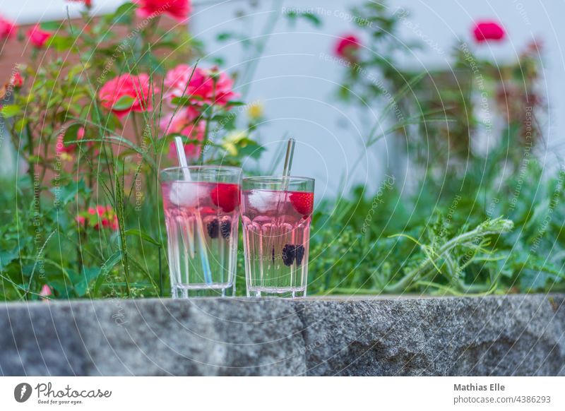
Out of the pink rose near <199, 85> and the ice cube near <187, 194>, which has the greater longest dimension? the pink rose
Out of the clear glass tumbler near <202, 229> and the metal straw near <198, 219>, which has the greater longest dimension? the metal straw
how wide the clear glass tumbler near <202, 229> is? 7.5 cm
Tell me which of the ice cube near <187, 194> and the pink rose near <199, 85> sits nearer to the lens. the ice cube
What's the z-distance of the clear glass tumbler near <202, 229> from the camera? 109.6 cm
